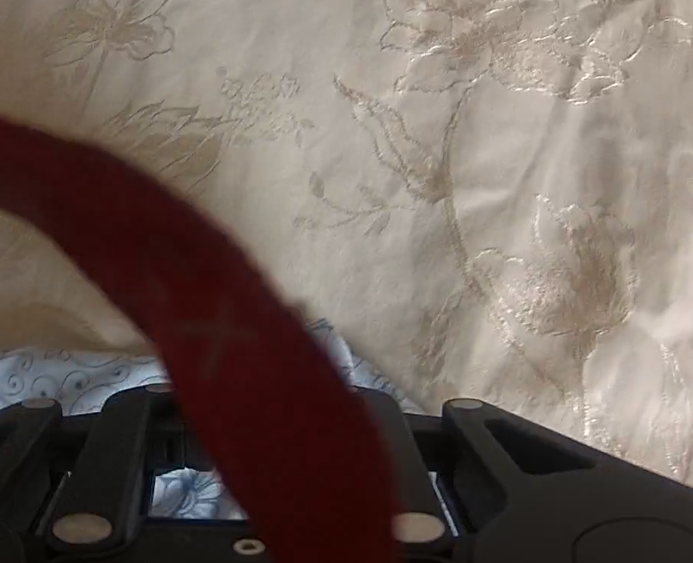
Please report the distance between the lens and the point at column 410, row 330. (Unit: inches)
6.2 in

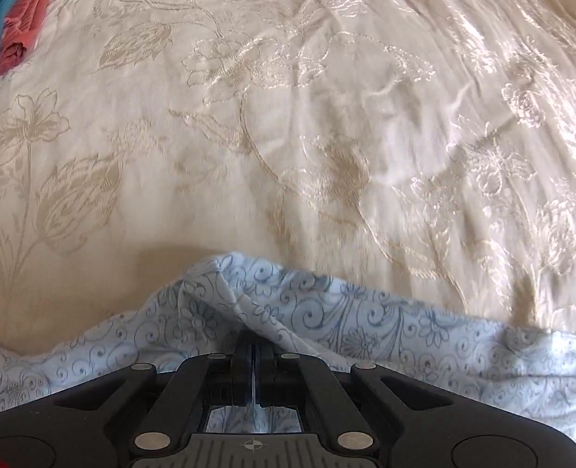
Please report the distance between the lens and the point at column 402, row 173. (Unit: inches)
7.8 in

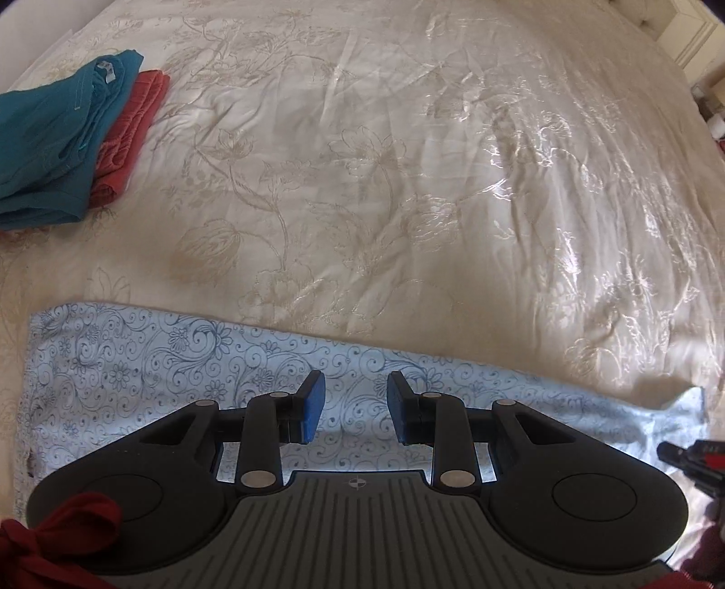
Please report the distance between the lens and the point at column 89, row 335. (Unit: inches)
7.9 in

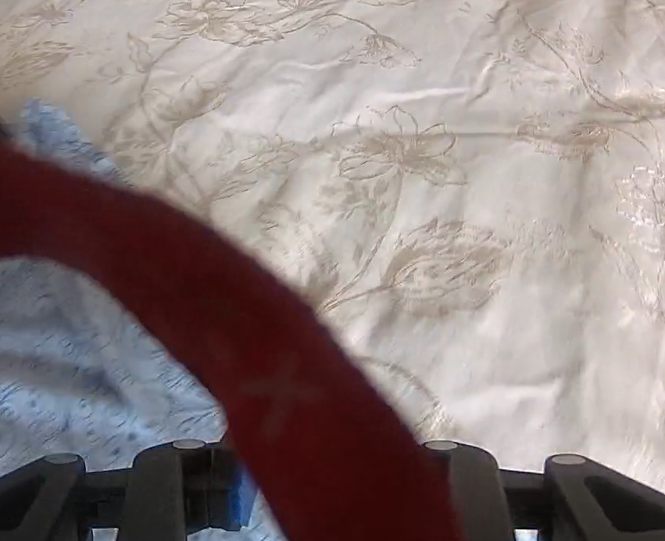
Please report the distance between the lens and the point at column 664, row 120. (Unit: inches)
12.7 in

